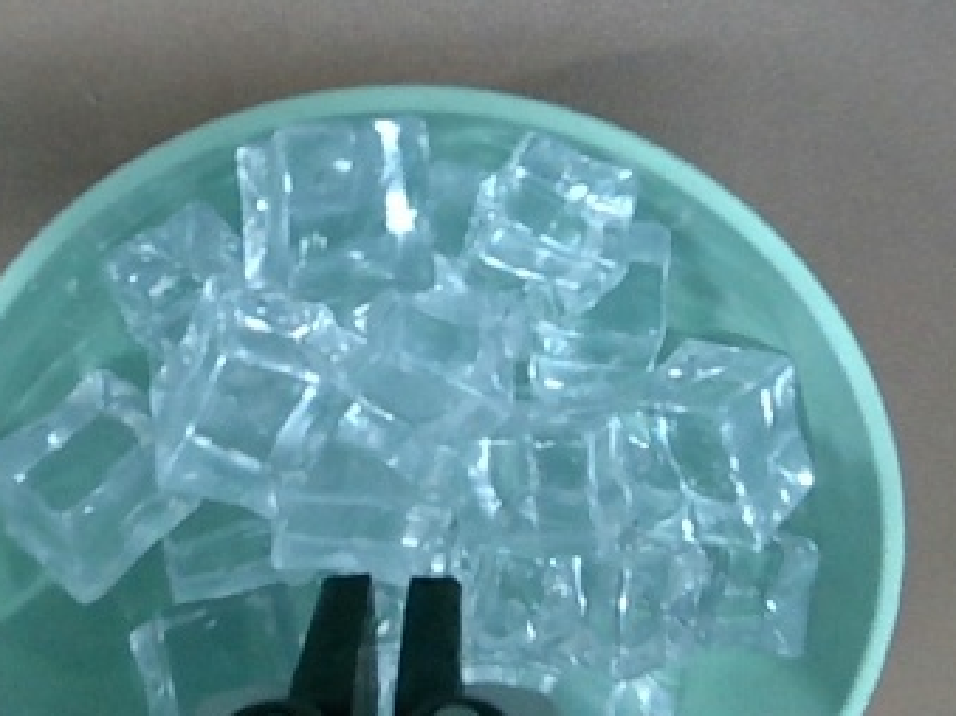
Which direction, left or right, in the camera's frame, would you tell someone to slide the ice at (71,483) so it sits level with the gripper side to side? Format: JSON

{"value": "right"}

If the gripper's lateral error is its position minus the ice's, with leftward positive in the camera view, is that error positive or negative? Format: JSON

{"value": "negative"}

